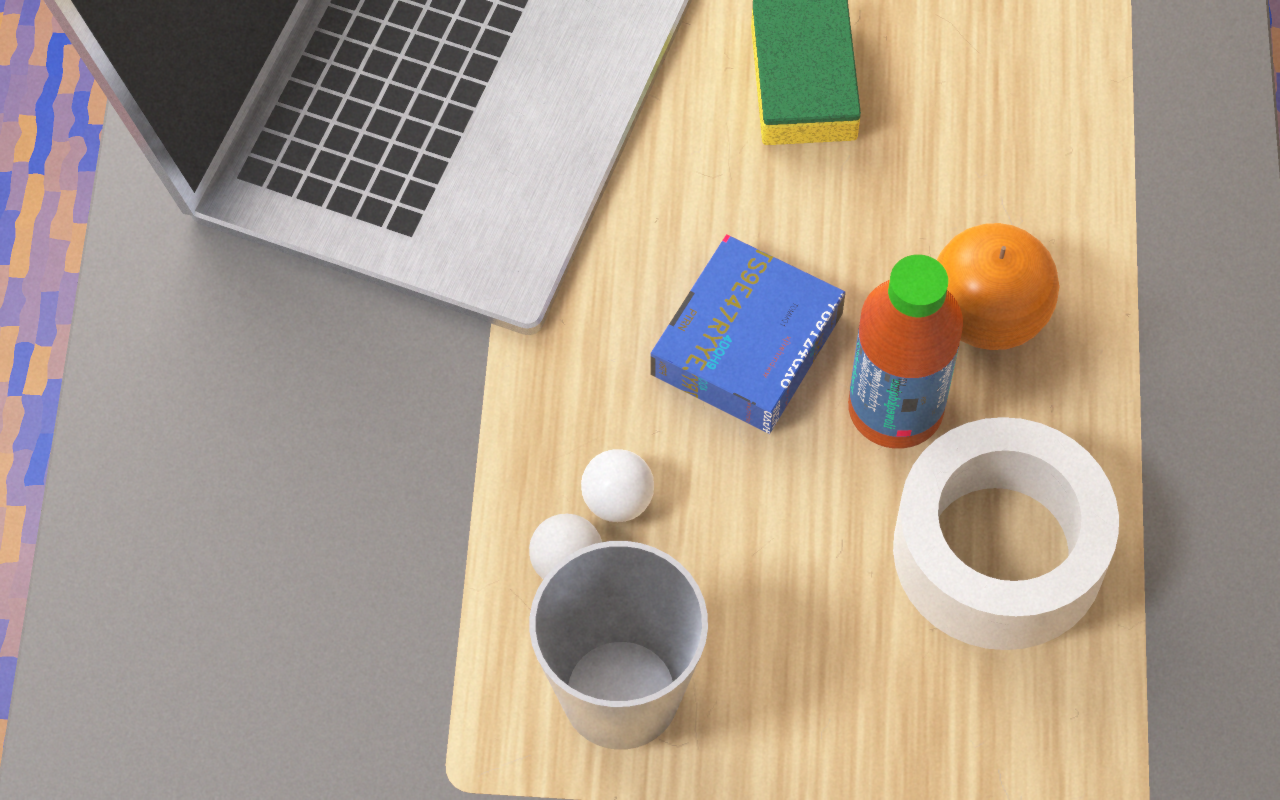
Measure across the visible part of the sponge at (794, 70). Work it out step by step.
True size ≈ 5.8 cm
Edges: (756, 74), (854, 65)
Size in the image = √((854 - 756)² + (74 - 65)²) = 98 px
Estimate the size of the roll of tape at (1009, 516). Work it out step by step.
True size ≈ 12.4 cm
Edges: (977, 645), (1033, 422)
Size in the image = √((1033 - 977)² + (645 - 422)²) = 230 px
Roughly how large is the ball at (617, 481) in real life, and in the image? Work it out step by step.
True size ≈ 3.9 cm
Edges: (617, 449), (617, 521)
Size in the image = 521 - 449 = 72 px
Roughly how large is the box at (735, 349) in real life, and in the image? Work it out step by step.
True size ≈ 9.2 cm
Edges: (705, 401), (787, 264)
Size in the image = √((787 - 705)² + (401 - 264)²) = 160 px
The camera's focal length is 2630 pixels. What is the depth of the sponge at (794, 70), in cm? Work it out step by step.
Distance from the camera = focal length · true size / size in the image = 2630 · 5.8 / 98 = 155.7 cm
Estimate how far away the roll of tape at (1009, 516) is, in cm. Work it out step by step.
Distance from the camera = focal length · true size / size in the image = 2630 · 12.4 / 230 = 141.8 cm
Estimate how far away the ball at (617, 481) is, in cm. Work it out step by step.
Distance from the camera = focal length · true size / size in the image = 2630 · 3.9 / 72 = 142.5 cm
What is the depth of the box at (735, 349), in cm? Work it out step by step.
Distance from the camera = focal length · true size / size in the image = 2630 · 9.2 / 160 = 151.2 cm
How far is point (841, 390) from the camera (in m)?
1.48
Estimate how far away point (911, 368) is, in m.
1.38
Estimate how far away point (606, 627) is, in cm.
139.7
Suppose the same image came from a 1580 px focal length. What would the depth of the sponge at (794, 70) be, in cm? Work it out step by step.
Distance from the camera = focal length · true size / size in the image = 1580 · 5.8 / 98 = 93.5 cm
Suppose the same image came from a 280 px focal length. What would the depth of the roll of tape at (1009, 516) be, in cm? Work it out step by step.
Distance from the camera = focal length · true size / size in the image = 280 · 12.4 / 230 = 15.1 cm
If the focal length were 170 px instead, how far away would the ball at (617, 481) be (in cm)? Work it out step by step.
Distance from the camera = focal length · true size / size in the image = 170 · 3.9 / 72 = 9.2 cm
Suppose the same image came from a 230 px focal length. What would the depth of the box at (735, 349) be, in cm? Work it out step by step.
Distance from the camera = focal length · true size / size in the image = 230 · 9.2 / 160 = 13.2 cm
